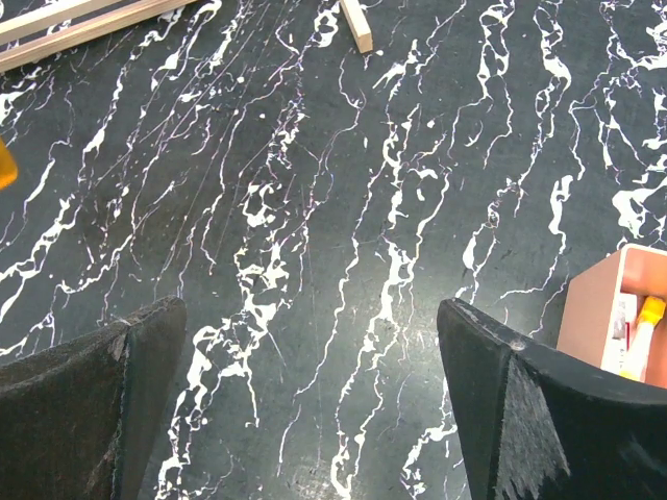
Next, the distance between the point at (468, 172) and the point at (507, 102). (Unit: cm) 7.5
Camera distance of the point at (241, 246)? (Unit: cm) 39.2
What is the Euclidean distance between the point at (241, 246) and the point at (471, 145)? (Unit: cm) 21.7
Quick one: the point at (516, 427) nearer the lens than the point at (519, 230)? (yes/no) yes
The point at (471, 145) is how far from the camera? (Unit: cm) 39.0
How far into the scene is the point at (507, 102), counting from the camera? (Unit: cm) 39.6
